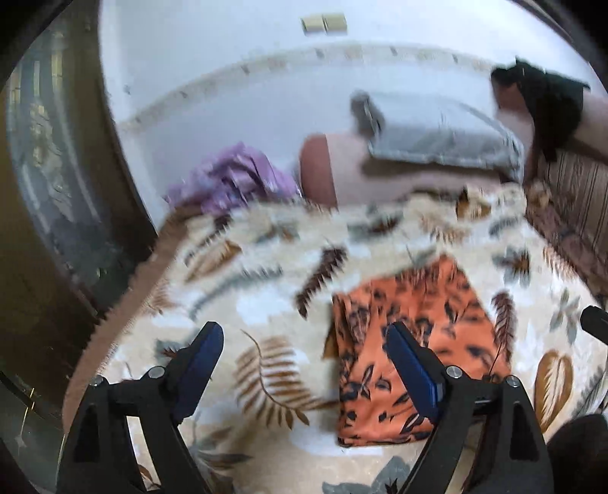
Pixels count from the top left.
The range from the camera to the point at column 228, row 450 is 20.8 cm.
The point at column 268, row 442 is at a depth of 21.7 cm.
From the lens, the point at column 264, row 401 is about 26.8 cm away.
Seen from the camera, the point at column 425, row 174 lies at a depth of 60.7 cm.
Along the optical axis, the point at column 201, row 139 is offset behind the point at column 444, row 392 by 80.0 cm.
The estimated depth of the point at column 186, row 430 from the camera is 23.0 cm.
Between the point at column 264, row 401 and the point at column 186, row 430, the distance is 12.7 cm.
